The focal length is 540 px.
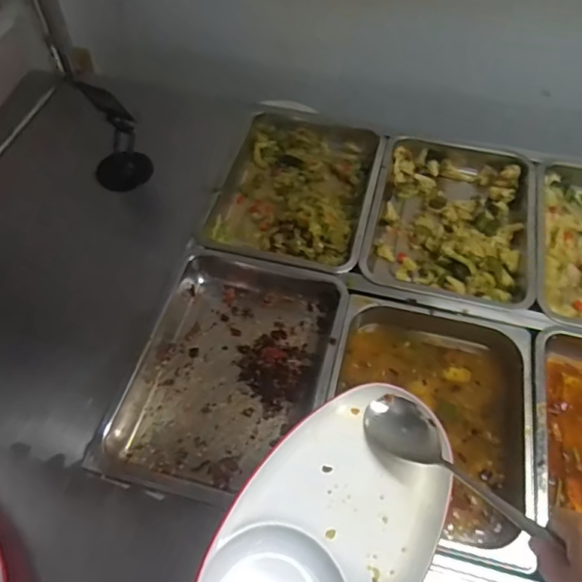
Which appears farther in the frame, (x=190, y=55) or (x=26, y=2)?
(x=190, y=55)

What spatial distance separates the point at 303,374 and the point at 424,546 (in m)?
0.294

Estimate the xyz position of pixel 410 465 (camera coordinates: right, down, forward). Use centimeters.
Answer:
(13.1, 18.9, 59.2)

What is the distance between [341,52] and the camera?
1.878 m

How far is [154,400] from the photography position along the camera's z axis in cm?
74.5

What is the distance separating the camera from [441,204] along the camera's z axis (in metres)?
0.947

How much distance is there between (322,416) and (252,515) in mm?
132

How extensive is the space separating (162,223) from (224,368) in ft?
1.045

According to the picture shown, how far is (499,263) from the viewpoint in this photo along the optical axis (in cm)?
83.7

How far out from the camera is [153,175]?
0.954 m

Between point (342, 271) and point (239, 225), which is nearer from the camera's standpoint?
point (342, 271)

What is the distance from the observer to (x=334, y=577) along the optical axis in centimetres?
47.8

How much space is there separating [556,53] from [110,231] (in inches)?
80.35

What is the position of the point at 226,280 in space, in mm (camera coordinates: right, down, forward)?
(-101, -17, 857)

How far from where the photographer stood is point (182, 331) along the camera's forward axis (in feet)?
2.655

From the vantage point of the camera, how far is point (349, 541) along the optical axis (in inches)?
20.55

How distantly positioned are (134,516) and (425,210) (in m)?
0.664

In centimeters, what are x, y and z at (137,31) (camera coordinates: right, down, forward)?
(-47.0, -79.1, 166.3)

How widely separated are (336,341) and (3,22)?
80.9 cm

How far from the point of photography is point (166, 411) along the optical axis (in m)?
0.742

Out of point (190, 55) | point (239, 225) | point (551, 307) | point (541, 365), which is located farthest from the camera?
point (190, 55)

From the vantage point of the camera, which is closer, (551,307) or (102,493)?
(102,493)

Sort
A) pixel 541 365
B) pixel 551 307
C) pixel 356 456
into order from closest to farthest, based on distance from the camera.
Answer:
pixel 356 456 → pixel 541 365 → pixel 551 307
